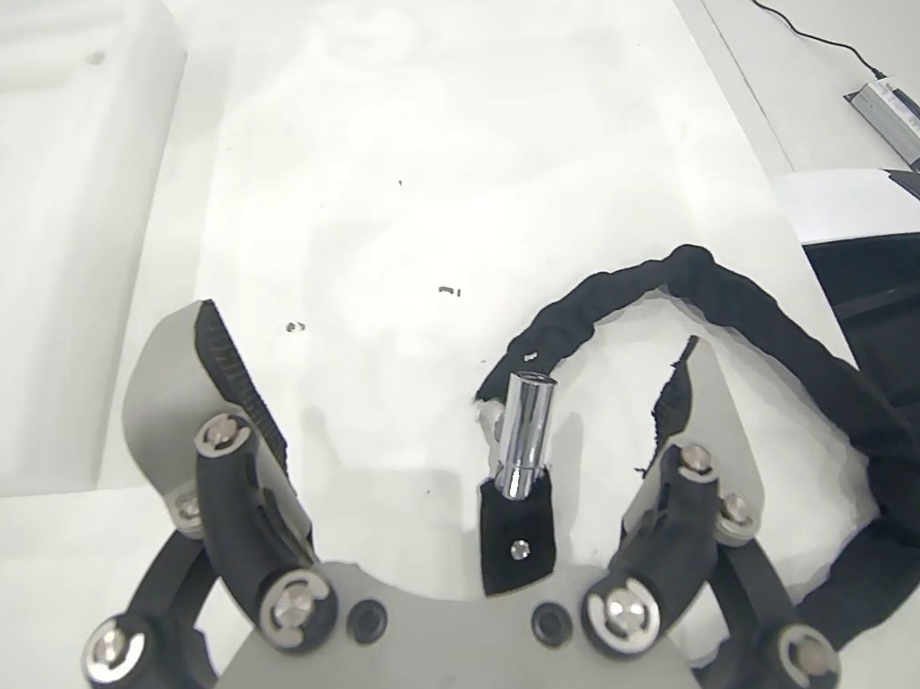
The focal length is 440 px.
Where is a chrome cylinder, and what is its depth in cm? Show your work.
Location: (529, 391)
Opposite edges: (500, 433), (545, 439)
Size in pixels = sqrt((545 - 500)**2 + (439 - 433)**2) = 45 px
Actual size ~ 1.7 cm
Distance = focal length * actual size / size in pixels = 440 * 1.7 / 45 = 16.6 cm
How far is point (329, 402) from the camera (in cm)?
20.4
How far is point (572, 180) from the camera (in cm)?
26.0
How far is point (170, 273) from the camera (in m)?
0.228
